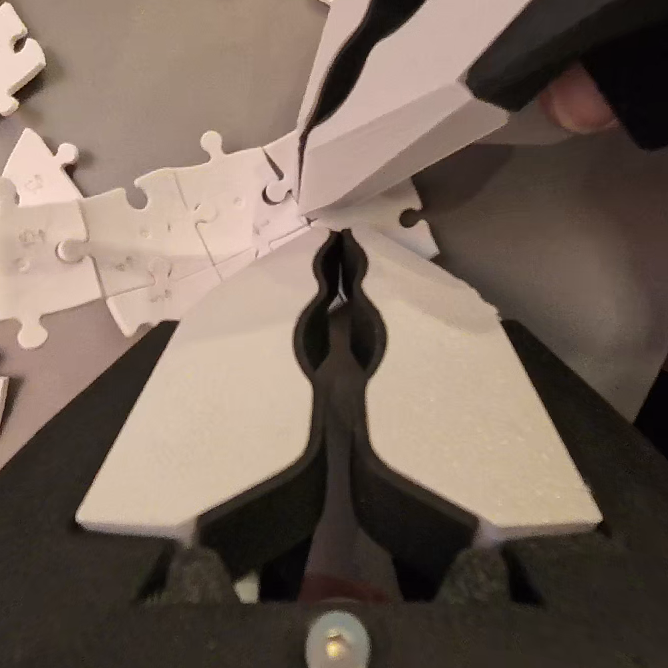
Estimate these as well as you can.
At what distance from the camera does pixel (x=275, y=563) appear (centimetres)? Roughly is fine.
Looks like 15 centimeters.
Along the viewing direction, how far away is pixel (x=545, y=186) (centimetres)? Roughly is fine.
About 14 centimeters from the camera.
camera to pixel (x=492, y=225) distance pls
Measure in centimetres. Roughly is fine.
Close to 15 centimeters.
Work out how far pixel (x=101, y=255) is from the camera's viewpoint. Measure in centimetres. Roughly is fine.
13 centimeters from the camera.
i need the depth for pixel (x=197, y=168)
Measure in centimetres. Roughly is fine.
The depth is 14 centimeters.
